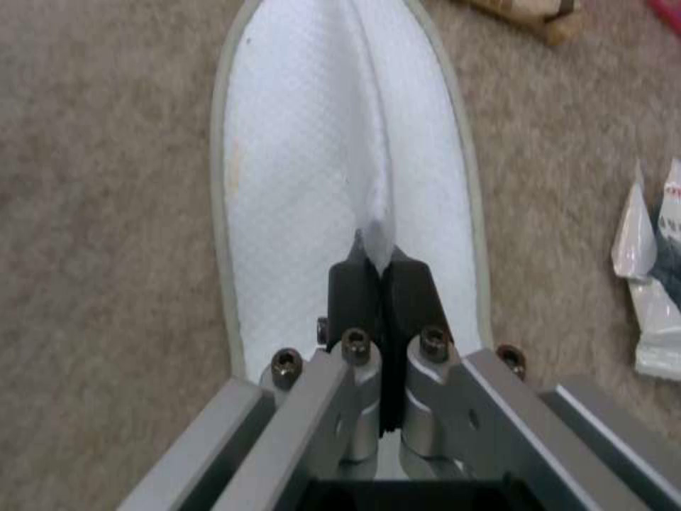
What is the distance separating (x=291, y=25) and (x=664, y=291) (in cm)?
18.2

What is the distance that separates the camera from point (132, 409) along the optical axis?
0.114 m

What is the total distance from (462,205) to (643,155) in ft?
0.355

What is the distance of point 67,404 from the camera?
0.373 feet

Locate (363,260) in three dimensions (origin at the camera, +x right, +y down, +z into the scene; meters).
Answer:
(0.008, 0.001, 0.124)

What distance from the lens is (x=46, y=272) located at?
0.128 m

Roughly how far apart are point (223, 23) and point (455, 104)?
0.122 meters

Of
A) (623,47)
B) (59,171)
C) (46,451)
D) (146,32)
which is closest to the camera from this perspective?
(46,451)

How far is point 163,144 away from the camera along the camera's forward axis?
0.146 m

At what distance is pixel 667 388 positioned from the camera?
134 mm

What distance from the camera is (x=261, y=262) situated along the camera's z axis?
143mm

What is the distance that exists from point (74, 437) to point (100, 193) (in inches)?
2.77

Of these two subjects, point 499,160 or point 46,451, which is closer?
point 46,451

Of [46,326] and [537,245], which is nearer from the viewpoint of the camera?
[46,326]

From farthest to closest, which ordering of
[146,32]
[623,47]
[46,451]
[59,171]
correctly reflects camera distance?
1. [623,47]
2. [146,32]
3. [59,171]
4. [46,451]

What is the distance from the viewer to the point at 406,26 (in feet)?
0.591

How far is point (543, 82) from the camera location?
190 millimetres

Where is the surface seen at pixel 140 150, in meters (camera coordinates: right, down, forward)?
(-0.086, -0.034, 0.144)

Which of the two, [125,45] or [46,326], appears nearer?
[46,326]

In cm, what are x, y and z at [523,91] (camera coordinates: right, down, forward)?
(10.1, -6.8, 18.6)

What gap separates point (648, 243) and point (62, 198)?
0.243 meters

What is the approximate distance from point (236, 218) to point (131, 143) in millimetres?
51

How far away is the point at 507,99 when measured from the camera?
7.23 inches
